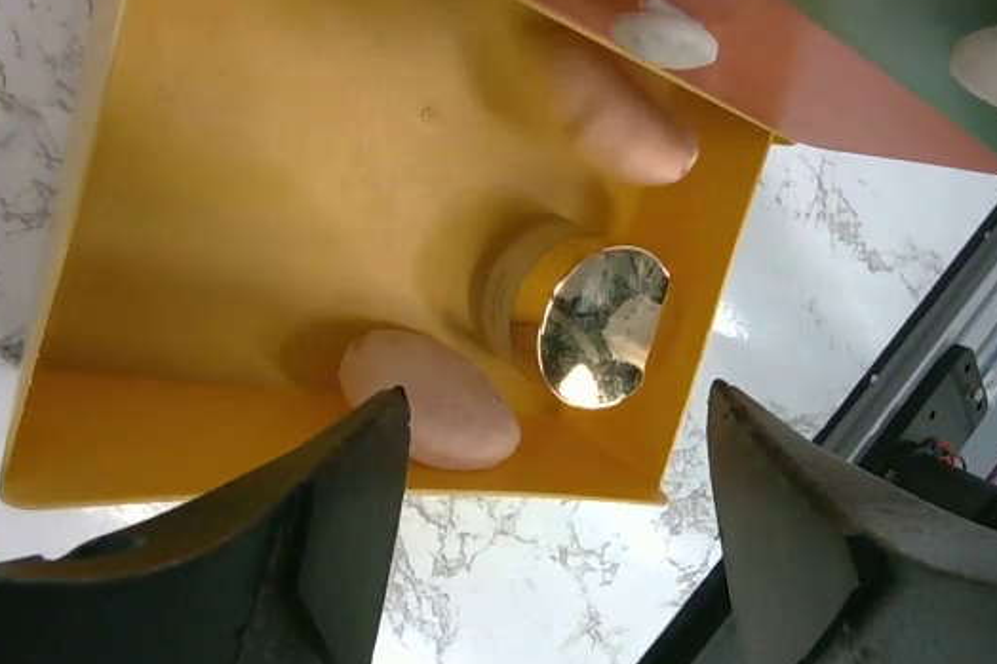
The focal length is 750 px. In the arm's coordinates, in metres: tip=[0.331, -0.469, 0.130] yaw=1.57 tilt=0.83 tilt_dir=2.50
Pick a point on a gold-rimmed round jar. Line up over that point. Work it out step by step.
Gold-rimmed round jar: at (602, 324)
Going straight down, the gripper lands at: (371, 295)
Offset right in the picture ≈ 0.059 m
Offset up in the picture ≈ -0.008 m
Picture right, in the arm's axes = (cos(yaw), sin(yaw)) = (cos(1.57), sin(1.57)) = (0.001, 1.000)
Picture up, in the arm's axes = (-sin(yaw), cos(yaw)) = (-1.000, 0.001)
Move = offset right × picture right + offset up × picture up = 0.059 × (0.001, 1.000) + (-0.008) × (-1.000, 0.001) = (0.008, 0.059) m
Goal = tip + move = (0.331, -0.469) + (0.008, 0.059) = (0.339, -0.410) m
Distance to move = √(0.008² + 0.059²) = 0.060 m
Already lined up (within 0.02 m)? 0.060 ≥ 0.02, so no
